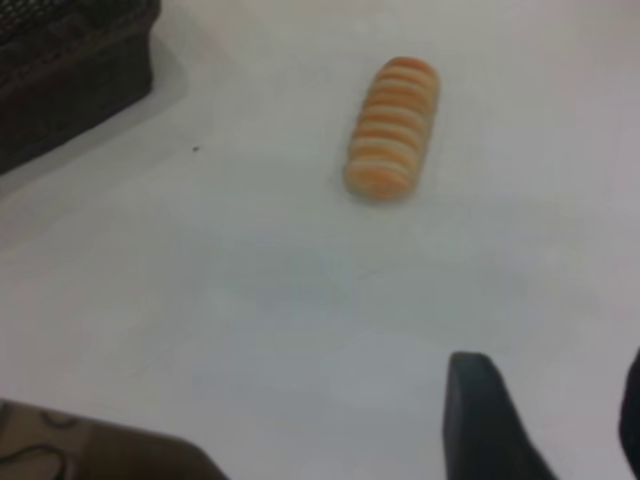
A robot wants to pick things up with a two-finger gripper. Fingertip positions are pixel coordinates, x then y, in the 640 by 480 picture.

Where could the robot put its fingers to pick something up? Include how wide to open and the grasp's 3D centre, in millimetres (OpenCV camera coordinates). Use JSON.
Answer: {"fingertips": [[346, 127], [440, 146]], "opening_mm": 84, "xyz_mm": [68, -95, 532]}

